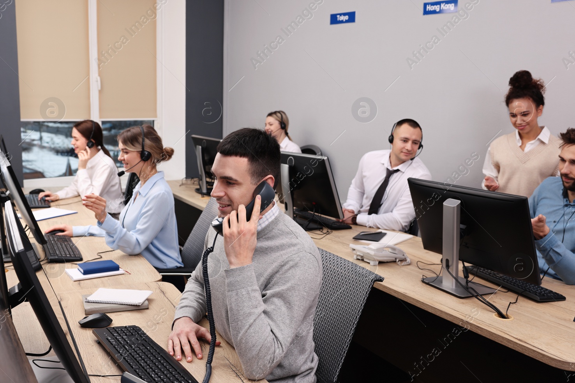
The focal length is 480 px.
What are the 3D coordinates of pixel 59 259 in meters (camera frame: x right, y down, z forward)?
(-1.04, 0.31, 2.20)

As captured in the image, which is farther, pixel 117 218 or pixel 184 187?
pixel 184 187

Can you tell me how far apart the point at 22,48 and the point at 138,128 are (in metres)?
2.84

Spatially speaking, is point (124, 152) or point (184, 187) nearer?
point (124, 152)

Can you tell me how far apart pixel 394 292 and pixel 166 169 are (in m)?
4.20

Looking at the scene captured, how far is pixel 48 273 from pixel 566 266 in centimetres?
218

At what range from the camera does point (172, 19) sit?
546 centimetres

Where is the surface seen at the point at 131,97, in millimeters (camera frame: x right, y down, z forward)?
(-1762, -1055, 5412)

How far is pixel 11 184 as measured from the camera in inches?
73.1

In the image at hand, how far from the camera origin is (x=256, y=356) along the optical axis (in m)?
1.21

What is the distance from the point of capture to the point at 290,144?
4.68 m

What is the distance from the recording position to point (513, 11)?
3203mm

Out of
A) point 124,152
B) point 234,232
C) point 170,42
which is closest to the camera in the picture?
point 234,232

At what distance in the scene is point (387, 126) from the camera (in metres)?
4.10

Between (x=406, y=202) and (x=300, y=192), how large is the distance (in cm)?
75

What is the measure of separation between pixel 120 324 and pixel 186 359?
0.34m

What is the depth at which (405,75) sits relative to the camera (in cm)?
392

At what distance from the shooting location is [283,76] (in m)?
5.13

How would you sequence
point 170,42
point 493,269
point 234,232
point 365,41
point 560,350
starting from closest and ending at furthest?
point 234,232 < point 560,350 < point 493,269 < point 365,41 < point 170,42

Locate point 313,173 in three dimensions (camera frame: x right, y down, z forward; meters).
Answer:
(0.15, -0.10, 2.77)

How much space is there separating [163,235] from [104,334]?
1.06 meters

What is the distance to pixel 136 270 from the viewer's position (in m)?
2.13

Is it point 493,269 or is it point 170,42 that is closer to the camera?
point 493,269
